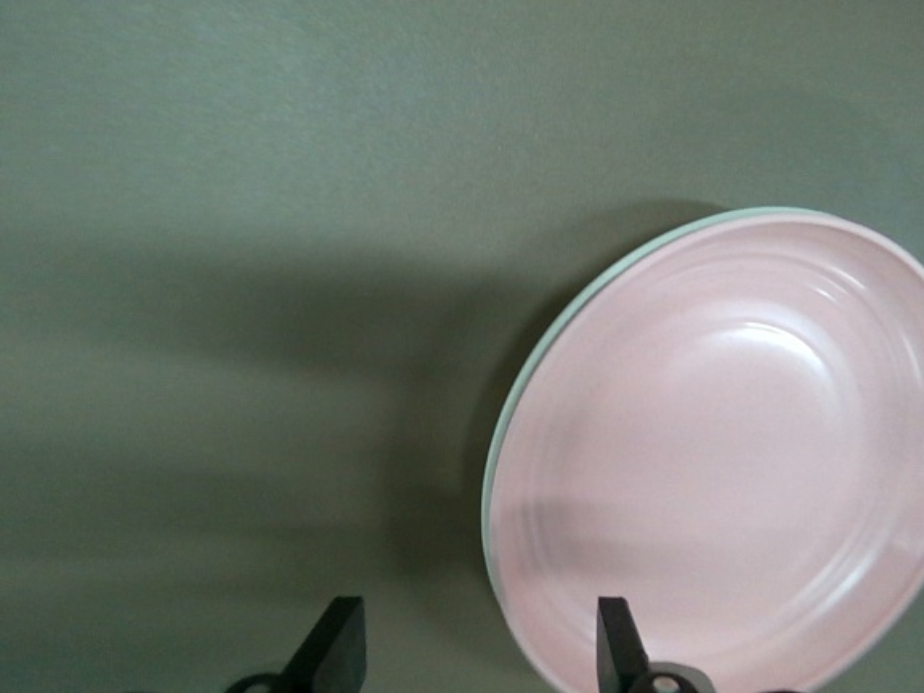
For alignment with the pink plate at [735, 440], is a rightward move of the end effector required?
Yes
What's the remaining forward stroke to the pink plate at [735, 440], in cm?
7.9 centimeters
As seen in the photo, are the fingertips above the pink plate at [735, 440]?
No
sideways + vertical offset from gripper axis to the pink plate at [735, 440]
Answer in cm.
Right by 9.4 centimeters and up by 3.7 centimeters
